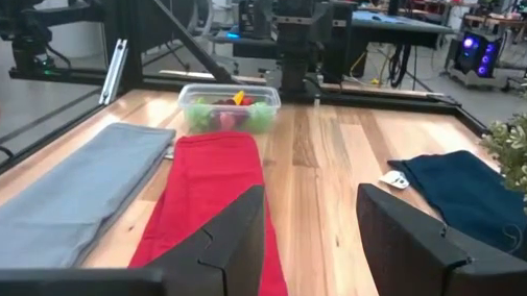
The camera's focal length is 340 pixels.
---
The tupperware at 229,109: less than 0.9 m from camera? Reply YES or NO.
YES
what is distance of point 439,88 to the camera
I'd say 4.134 m.
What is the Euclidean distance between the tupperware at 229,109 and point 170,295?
Just about 0.521 m.
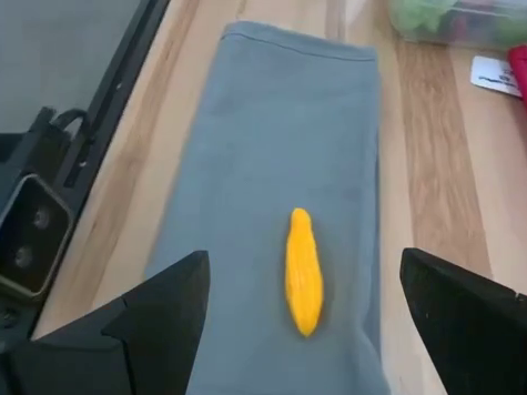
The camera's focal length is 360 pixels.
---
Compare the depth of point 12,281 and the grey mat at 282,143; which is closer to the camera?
That's point 12,281.
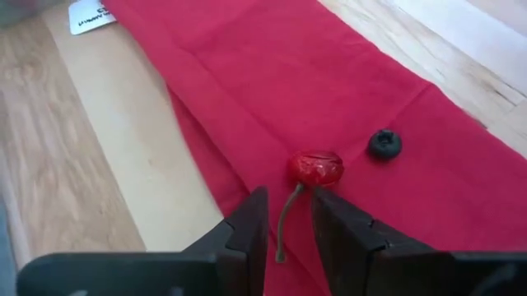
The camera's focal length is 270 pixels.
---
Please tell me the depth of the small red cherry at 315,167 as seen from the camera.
Looks like 0.115 m.
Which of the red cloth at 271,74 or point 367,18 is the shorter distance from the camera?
The red cloth at 271,74 is closer.
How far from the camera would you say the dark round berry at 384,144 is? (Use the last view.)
The dark round berry at 384,144 sits about 0.130 m away.
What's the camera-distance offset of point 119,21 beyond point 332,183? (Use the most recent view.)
Just about 0.072 m.
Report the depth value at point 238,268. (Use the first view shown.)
Around 0.067 m.
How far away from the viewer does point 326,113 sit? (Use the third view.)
0.144 m.
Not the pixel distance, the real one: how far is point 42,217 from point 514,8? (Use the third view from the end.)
The distance is about 5.657 m.
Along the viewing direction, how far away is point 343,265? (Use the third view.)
That's 0.074 m.
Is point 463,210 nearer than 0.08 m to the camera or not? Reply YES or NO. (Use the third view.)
NO
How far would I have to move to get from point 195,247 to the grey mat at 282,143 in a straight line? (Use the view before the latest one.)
roughly 0.083 m
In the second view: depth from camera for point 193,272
Its depth is about 0.090 m.
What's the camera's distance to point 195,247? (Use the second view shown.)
The camera is 0.182 m from point 195,247.
